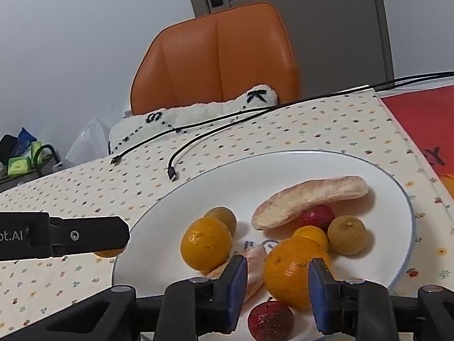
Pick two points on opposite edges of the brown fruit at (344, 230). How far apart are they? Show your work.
True size ≈ 2.7 cm
Opposite edges: (338, 217), (356, 253)
Size in pixels = sqrt((356 - 338)^2 + (253 - 217)^2) = 40 px
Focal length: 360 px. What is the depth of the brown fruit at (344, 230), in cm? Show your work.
Depth = focal length * true size / size in pixels = 360 * 2.7 / 40 = 24.3 cm
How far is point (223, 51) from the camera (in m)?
0.883
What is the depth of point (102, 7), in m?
1.480
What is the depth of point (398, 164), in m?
0.333
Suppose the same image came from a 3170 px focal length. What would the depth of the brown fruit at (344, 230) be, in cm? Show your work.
Depth = focal length * true size / size in pixels = 3170 * 2.7 / 40 = 214.0 cm
